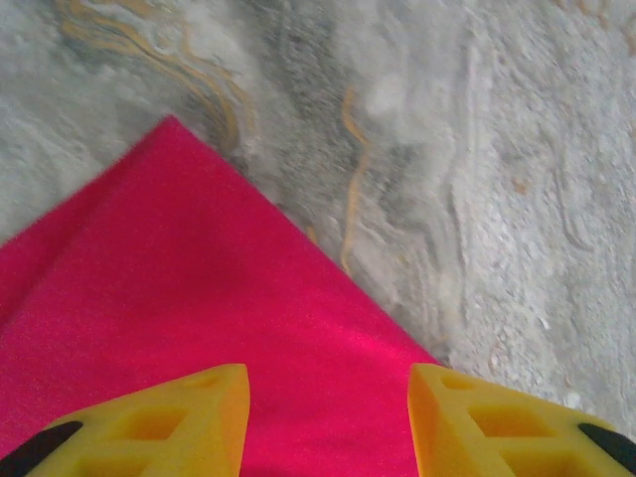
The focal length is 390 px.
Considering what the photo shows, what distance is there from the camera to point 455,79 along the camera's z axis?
0.13 meters

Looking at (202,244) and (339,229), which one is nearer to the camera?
(202,244)

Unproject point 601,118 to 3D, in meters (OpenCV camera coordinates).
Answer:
(0.111, -0.048, 0.154)

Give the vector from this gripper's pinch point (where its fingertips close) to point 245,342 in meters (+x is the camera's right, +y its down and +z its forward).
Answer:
(-0.024, -0.004, 0.024)

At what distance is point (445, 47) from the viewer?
126 millimetres

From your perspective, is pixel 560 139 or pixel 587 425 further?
pixel 560 139

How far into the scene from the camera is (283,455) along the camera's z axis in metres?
0.13

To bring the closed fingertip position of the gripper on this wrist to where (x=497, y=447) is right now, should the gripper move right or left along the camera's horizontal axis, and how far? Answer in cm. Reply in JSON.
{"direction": "right", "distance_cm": 2.4}

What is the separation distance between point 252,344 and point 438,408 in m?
0.06

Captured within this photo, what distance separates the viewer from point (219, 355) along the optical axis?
11.5 cm

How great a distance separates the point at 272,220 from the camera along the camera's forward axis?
111 millimetres

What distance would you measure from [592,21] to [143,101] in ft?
0.52

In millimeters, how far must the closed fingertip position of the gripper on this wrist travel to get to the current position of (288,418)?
47

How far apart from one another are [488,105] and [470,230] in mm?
45

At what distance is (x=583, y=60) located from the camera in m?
0.14

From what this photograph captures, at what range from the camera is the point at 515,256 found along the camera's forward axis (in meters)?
0.16

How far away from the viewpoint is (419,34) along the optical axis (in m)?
0.12

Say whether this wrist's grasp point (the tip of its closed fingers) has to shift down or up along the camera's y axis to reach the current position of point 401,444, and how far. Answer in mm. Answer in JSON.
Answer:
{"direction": "down", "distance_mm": 45}

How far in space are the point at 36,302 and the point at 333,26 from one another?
0.358 feet

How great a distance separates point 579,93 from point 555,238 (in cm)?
5.7

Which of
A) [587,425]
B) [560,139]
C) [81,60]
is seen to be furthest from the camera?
[560,139]

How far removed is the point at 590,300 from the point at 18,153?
22.2cm

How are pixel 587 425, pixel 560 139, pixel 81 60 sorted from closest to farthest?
pixel 587 425
pixel 81 60
pixel 560 139

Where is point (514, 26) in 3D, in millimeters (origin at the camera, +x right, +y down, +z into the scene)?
(66, -73, 132)

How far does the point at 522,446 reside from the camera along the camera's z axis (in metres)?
0.06

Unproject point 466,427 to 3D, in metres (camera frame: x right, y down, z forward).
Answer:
(0.023, 0.030, 0.062)

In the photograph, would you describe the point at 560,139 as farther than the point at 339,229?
Yes
